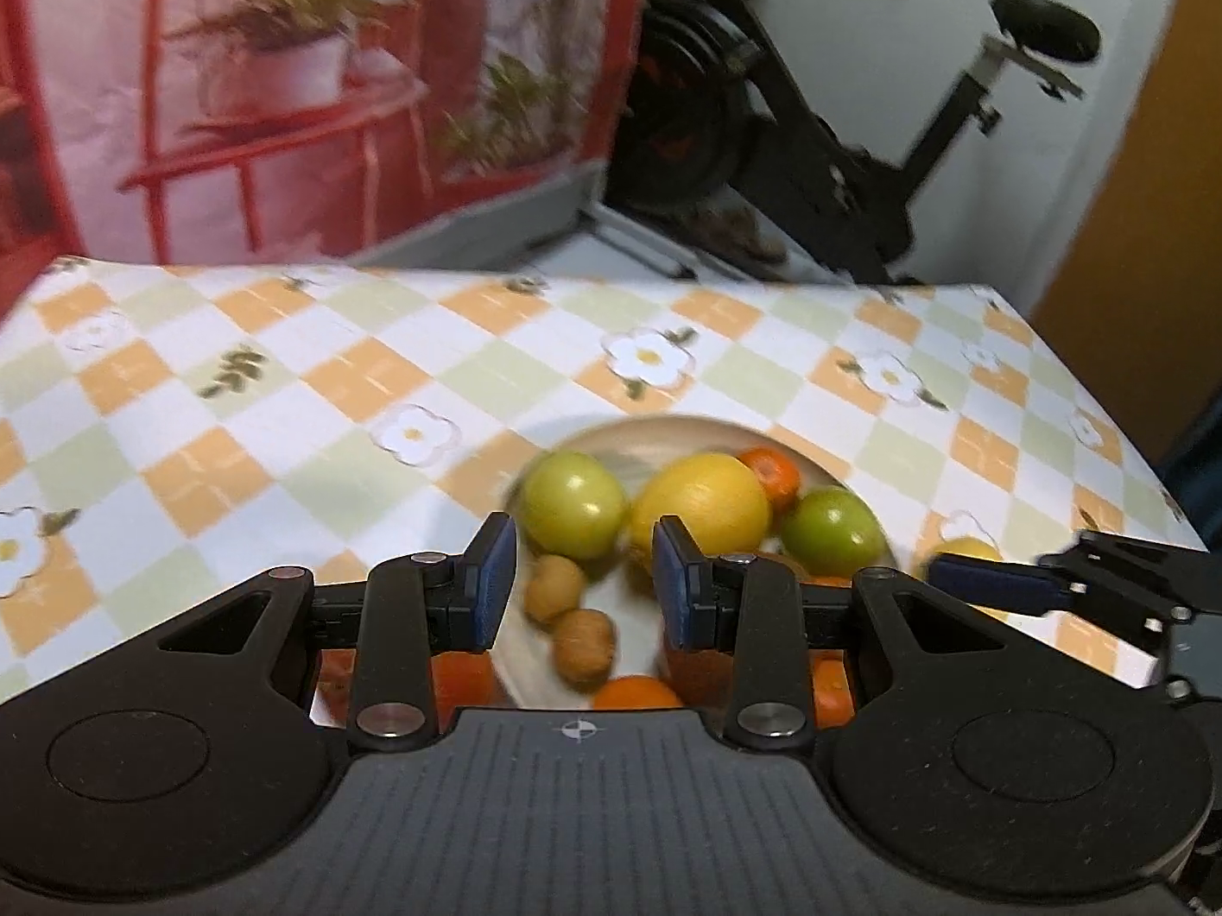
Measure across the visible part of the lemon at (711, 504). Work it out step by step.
Real size ≈ 5.8 cm
Endpoints: (630, 515), (765, 497)
Size in pixels = √((765 − 630)² + (515 − 497)²) = 136 px
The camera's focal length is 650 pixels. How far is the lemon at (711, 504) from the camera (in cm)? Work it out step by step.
Depth = focal length × real size ÷ size in pixels = 650 × 5.8 ÷ 136 = 27.7 cm
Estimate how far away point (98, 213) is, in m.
0.555
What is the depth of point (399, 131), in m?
0.874
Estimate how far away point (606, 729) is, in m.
0.060
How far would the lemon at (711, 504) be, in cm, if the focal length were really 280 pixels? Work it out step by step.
Depth = focal length × real size ÷ size in pixels = 280 × 5.8 ÷ 136 = 11.9 cm
